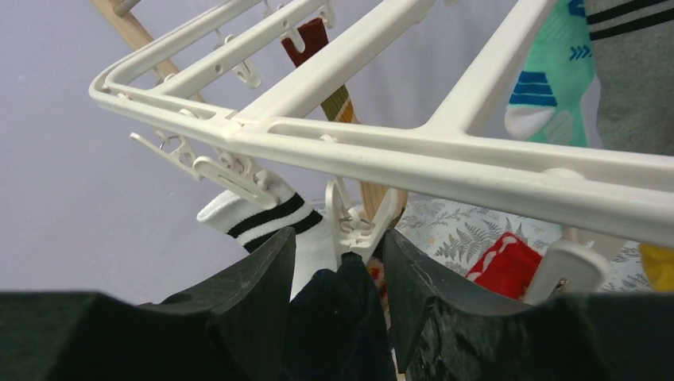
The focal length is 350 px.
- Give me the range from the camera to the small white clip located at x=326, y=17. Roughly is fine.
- 0.40 metres
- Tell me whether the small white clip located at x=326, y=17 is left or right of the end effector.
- left
